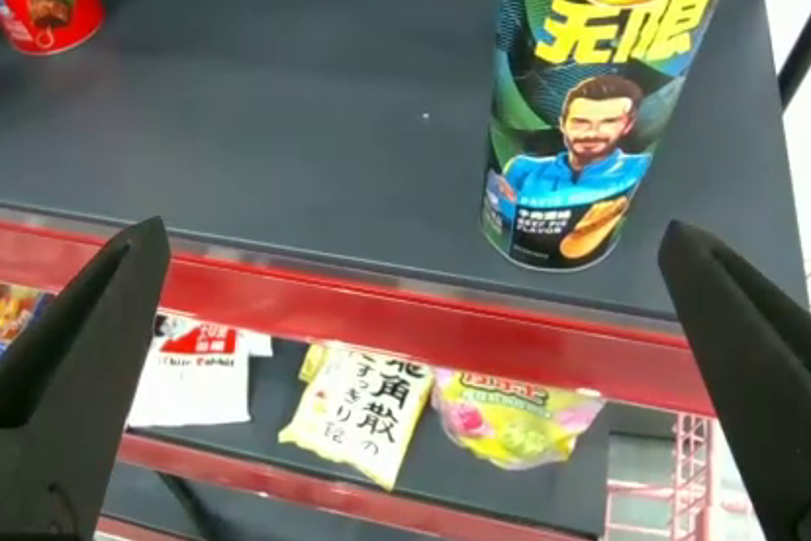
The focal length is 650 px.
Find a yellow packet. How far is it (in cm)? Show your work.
Location: (514, 420)
Edge pixels: (439, 414), (581, 434)
Apparent span = √((581 − 439)² + (434 − 414)²) = 143 px
Real span ≈ 13.4 cm
Depth = focal length × real span ÷ apparent span = 650 × 13.4 ÷ 143 = 60.9 cm
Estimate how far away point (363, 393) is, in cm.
69.6
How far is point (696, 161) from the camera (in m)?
0.33
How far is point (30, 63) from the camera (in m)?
0.44
